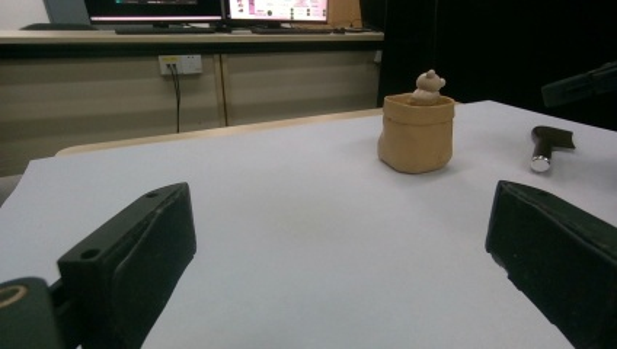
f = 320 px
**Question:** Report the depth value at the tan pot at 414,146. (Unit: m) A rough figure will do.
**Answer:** 0.34 metres

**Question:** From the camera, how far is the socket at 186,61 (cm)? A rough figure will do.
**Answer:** 135 centimetres

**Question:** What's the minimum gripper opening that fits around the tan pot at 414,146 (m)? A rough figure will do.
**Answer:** 0.08 metres

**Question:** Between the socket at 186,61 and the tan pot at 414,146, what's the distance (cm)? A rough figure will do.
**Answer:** 128 centimetres

